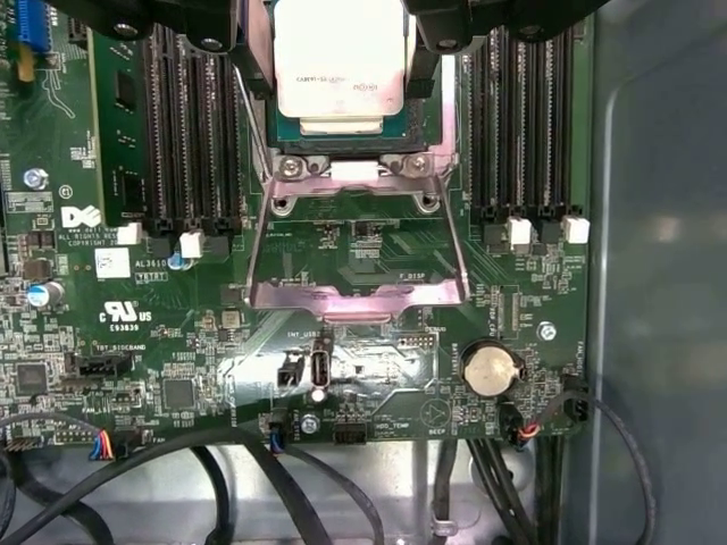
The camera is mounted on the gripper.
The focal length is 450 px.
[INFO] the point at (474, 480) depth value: 20.2cm
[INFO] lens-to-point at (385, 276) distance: 17.5cm
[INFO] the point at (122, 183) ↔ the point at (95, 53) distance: 3.9cm
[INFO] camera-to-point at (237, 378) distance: 17.8cm
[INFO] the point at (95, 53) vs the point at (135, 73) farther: the point at (135, 73)
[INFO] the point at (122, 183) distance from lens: 14.8cm
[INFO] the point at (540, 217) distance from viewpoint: 16.2cm
